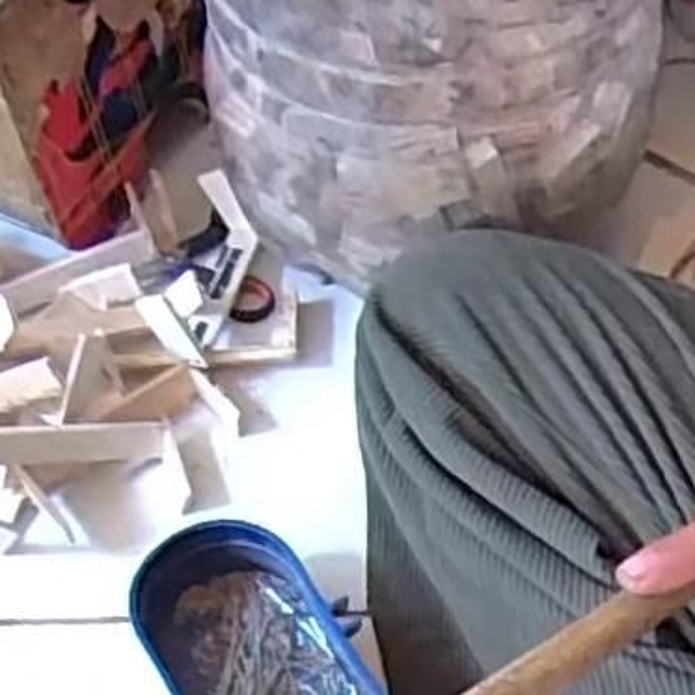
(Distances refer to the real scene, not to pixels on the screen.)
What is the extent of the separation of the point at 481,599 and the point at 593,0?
261 millimetres

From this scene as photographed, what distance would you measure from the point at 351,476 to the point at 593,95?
0.224 metres

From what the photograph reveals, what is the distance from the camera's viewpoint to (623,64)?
1.898 feet

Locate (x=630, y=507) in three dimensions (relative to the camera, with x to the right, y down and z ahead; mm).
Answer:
(115, 65, 455)

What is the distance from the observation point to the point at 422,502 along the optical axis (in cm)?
50.1

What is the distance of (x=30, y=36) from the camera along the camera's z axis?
0.591 m

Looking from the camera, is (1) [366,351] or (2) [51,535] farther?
(2) [51,535]

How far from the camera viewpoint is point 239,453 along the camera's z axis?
0.613 m

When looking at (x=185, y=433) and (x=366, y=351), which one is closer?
(x=366, y=351)

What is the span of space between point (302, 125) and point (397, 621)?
0.242 metres

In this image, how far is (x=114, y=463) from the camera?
596 millimetres

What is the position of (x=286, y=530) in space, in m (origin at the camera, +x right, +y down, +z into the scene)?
(-0.032, 0.095, 0.581)

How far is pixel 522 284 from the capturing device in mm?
501

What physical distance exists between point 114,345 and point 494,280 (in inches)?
9.37

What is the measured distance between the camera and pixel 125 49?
0.660 m

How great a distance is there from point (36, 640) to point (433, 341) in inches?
9.80

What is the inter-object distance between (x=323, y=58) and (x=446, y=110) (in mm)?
59

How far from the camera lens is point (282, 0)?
0.508 metres

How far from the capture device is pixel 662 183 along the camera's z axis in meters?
0.699

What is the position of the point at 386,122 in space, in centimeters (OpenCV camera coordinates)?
(1.8, -10.1, 53.5)
